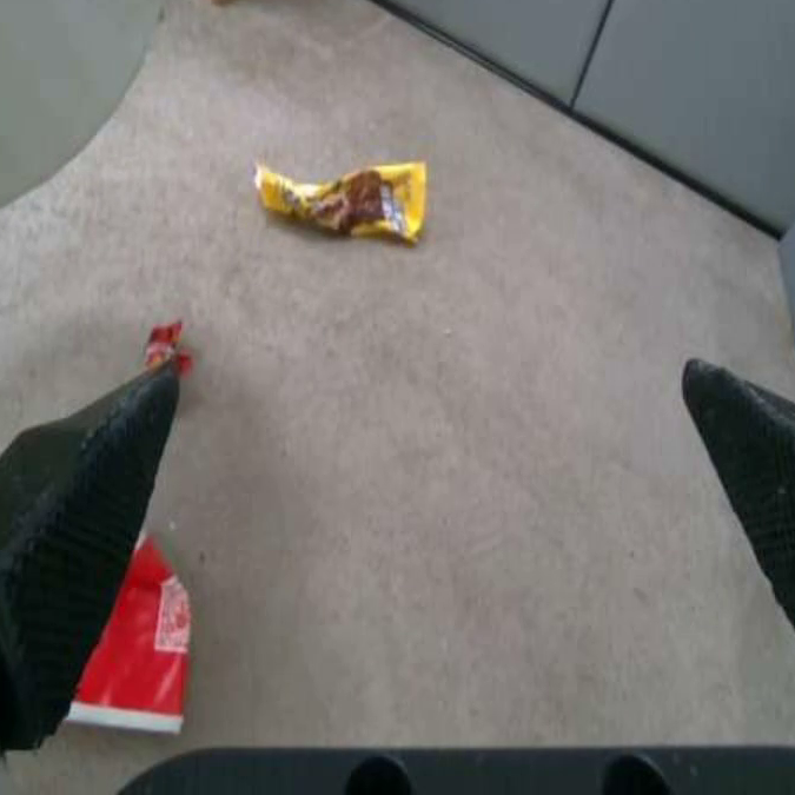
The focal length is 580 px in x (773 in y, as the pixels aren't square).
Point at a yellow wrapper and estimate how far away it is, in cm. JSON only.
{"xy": [373, 201], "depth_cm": 66.1}
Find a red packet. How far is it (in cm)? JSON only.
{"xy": [133, 681], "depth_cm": 31.9}
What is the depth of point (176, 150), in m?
0.670
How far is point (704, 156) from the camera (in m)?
0.988
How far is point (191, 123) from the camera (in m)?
0.715
